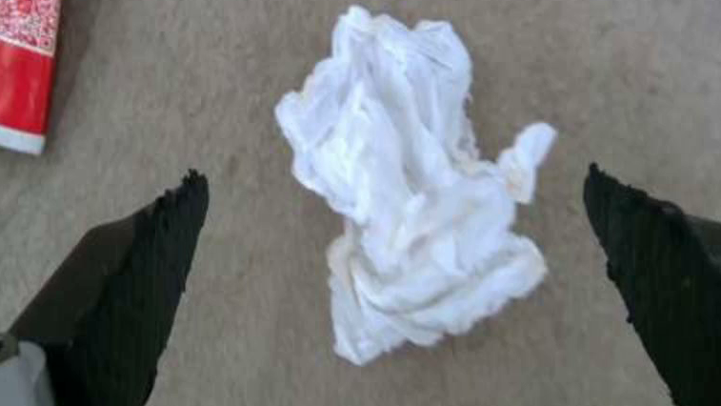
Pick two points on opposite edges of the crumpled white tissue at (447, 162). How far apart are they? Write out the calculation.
True size ≈ 9.5 cm
Opposite edges: (318, 195), (556, 135)
Size in pixels = √((556 − 318)² + (195 − 135)²) = 245 px
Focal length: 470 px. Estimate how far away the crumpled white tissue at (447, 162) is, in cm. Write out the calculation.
Distance from the camera = focal length × true size / size in pixels = 470 × 9.5 / 245 = 18.2 cm
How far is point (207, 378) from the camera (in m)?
0.18
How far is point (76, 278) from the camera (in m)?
0.08
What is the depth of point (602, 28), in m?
0.21
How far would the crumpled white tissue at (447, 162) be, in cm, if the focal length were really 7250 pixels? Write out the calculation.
Distance from the camera = focal length × true size / size in pixels = 7250 × 9.5 / 245 = 281.1 cm
